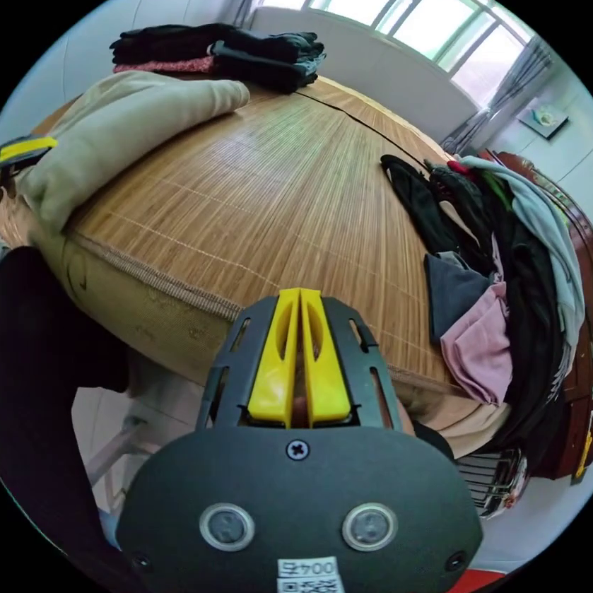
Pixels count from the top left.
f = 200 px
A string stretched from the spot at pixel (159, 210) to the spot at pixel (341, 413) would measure 22 cm.
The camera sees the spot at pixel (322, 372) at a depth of 7 cm.
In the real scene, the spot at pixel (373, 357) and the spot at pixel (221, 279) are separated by 13 cm, point to point.
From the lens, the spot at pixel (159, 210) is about 16 cm away.
